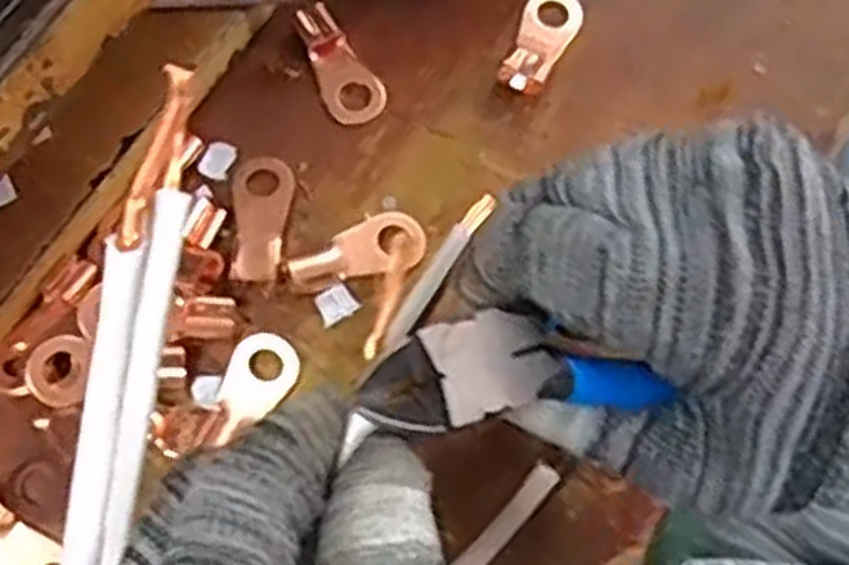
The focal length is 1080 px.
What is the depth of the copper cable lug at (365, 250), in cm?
31.5
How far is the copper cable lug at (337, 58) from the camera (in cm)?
34.0
